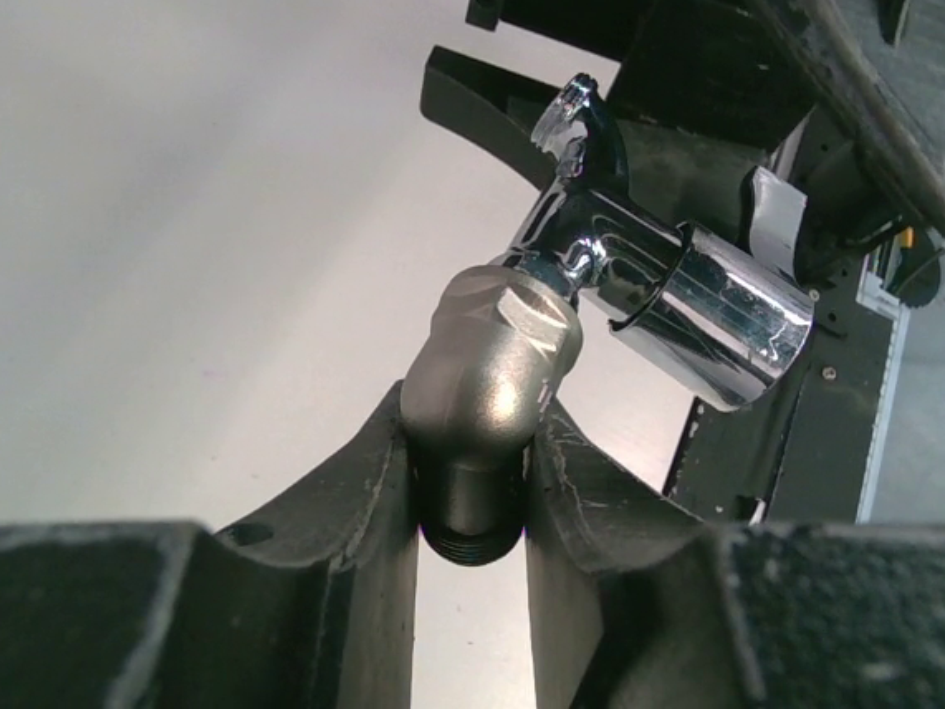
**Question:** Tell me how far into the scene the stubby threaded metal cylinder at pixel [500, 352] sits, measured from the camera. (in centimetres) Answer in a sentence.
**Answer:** The stubby threaded metal cylinder at pixel [500, 352] is at a depth of 10.9 centimetres.

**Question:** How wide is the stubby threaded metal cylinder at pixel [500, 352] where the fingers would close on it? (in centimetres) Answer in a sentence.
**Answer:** To grasp the stubby threaded metal cylinder at pixel [500, 352], the gripper must open about 2.1 centimetres.

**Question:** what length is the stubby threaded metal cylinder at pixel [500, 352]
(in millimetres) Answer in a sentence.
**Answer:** A ruler laid along the stubby threaded metal cylinder at pixel [500, 352] would read about 46 millimetres.

